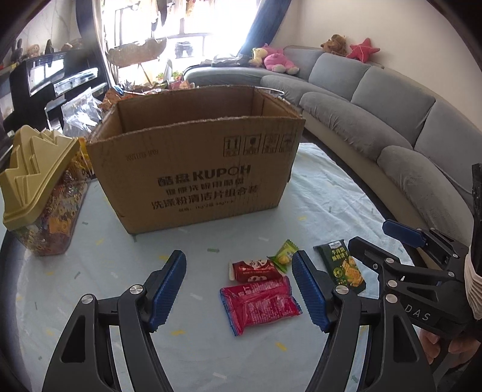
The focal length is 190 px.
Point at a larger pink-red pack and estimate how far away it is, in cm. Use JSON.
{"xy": [260, 305], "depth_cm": 16.9}
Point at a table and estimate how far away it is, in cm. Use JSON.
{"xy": [105, 271], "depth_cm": 18.7}
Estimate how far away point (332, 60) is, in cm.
127.3
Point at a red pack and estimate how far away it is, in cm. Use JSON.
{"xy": [253, 268], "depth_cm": 19.3}
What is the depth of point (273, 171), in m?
0.22
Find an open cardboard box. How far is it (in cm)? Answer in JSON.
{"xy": [196, 169], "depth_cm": 18.3}
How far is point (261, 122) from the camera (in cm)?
16.4
